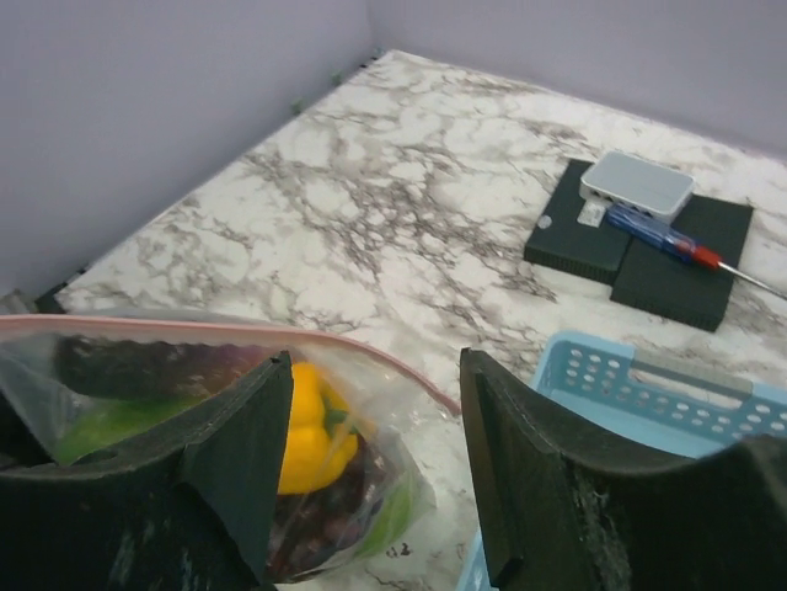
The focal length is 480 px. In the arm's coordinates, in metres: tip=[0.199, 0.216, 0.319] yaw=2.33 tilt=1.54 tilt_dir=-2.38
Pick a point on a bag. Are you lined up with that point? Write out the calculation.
Bag: at (89, 382)
Spot straight below the gripper: (457, 557)
Offset right in the image ≈ -0.158 m
Offset up in the image ≈ 0.038 m
Image right, in the arm's axes = (cos(yaw), sin(yaw)) = (cos(2.33), sin(2.33)) = (-0.688, 0.725)
Image up, in the arm's axes = (-sin(yaw), cos(yaw)) = (-0.725, -0.688)
Move = offset right × image right + offset up × image up = -0.158 × (-0.688, 0.725) + 0.038 × (-0.725, -0.688) = (0.081, -0.141) m
New position = tip + move = (0.199, 0.216) + (0.081, -0.141) = (0.280, 0.075) m
Length of the move = √(0.081² + (-0.141)²) = 0.163 m
Lined up (within 0.02 m)? 0.163 ≥ 0.02, so no
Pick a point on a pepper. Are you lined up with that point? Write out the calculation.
Pepper: at (321, 448)
Spot straight below the gripper: (457, 557)
Offset right in the image ≈ -0.057 m
Offset up in the image ≈ 0.023 m
Image right, in the arm's axes = (cos(yaw), sin(yaw)) = (cos(2.33), sin(2.33)) = (-0.688, 0.725)
Image up, in the arm's axes = (-sin(yaw), cos(yaw)) = (-0.725, -0.688)
Move = offset right × image right + offset up × image up = -0.057 × (-0.688, 0.725) + 0.023 × (-0.725, -0.688) = (0.023, -0.057) m
New position = tip + move = (0.199, 0.216) + (0.023, -0.057) = (0.222, 0.159) m
Length of the move = √(0.023² + (-0.057)²) = 0.061 m
Lined up (within 0.02 m)? 0.061 ≥ 0.02, so no
